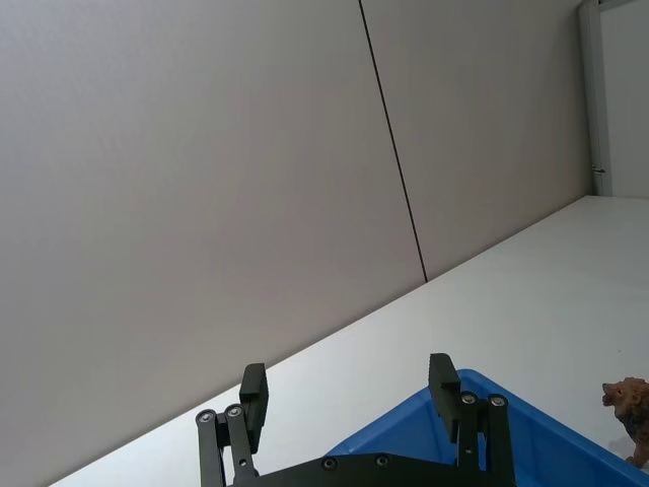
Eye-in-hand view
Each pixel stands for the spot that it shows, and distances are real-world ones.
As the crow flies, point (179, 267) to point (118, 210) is 9.3 cm.
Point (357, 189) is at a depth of 56.9 cm.
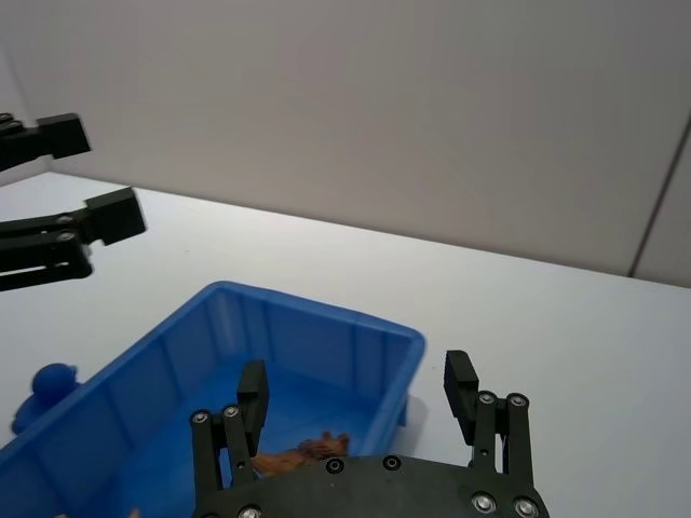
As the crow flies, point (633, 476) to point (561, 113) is 32.5 cm.
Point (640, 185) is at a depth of 42.4 cm.
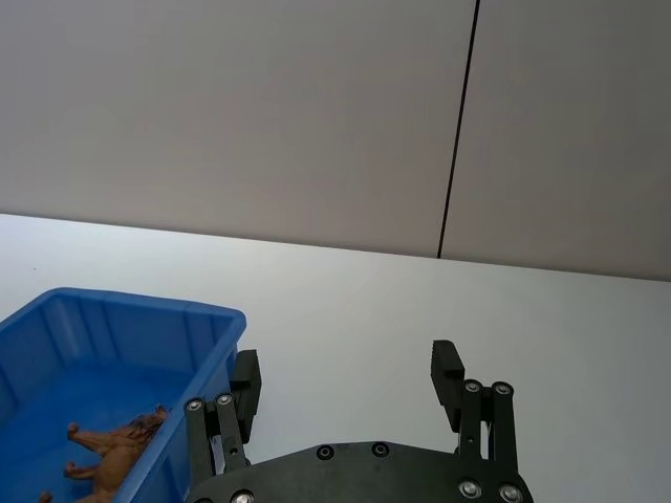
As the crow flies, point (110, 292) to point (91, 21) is 36.7 cm.
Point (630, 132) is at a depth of 45.0 cm.
